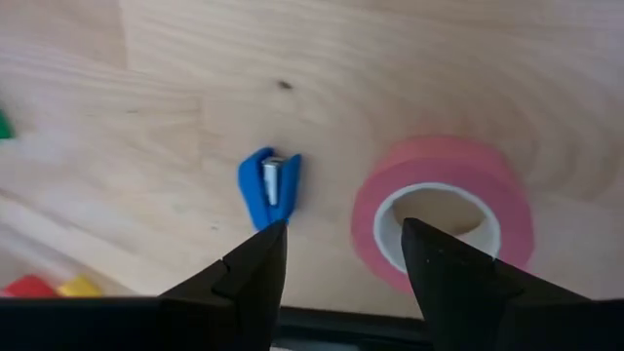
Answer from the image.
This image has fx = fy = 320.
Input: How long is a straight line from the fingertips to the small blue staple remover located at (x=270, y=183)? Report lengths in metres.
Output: Approximately 0.048 m.
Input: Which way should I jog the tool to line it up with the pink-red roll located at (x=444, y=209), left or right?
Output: Easy: right.
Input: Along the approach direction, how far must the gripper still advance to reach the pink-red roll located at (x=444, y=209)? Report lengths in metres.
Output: That'd be 0.022 m.
